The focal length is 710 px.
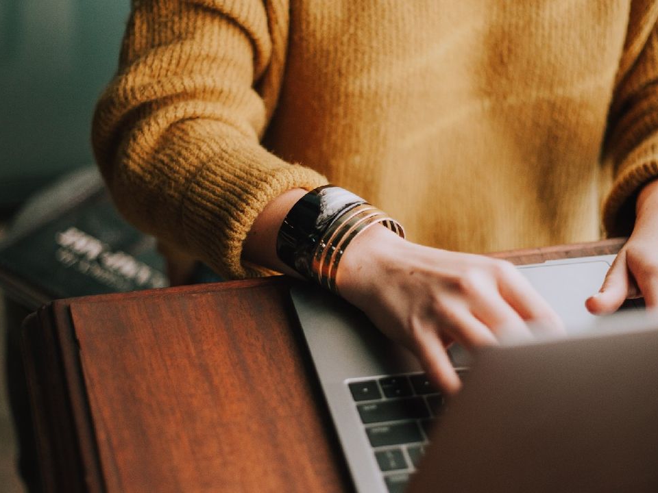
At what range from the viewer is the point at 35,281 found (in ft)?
4.25

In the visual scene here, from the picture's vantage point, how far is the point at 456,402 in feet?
0.99

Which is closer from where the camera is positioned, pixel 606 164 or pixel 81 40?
pixel 606 164

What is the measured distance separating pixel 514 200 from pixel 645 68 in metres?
0.21

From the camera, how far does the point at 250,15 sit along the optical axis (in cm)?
66

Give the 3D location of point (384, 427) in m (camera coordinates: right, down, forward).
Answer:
(0.03, 0.11, 0.43)

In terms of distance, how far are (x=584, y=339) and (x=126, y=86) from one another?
50 centimetres

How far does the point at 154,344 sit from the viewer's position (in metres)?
0.47

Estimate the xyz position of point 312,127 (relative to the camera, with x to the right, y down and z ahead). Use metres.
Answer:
(-0.02, -0.13, 0.77)

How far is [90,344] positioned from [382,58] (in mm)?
421

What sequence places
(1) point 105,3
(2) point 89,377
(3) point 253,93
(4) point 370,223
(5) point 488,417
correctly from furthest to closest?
(1) point 105,3 > (3) point 253,93 > (4) point 370,223 > (2) point 89,377 > (5) point 488,417

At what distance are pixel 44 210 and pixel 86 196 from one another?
0.09 meters

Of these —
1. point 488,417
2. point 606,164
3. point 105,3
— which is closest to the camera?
point 488,417

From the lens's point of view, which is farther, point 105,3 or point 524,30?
point 105,3

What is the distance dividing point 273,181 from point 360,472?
247 mm

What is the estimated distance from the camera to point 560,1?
74 centimetres

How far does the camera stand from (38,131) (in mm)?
1874

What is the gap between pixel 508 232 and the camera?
89 cm

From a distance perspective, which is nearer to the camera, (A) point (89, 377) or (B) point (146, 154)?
(A) point (89, 377)

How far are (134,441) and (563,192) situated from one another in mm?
634

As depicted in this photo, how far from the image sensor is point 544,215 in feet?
2.92

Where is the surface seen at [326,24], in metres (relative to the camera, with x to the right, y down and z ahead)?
(0.00, -0.22, 0.70)

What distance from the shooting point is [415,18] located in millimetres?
723
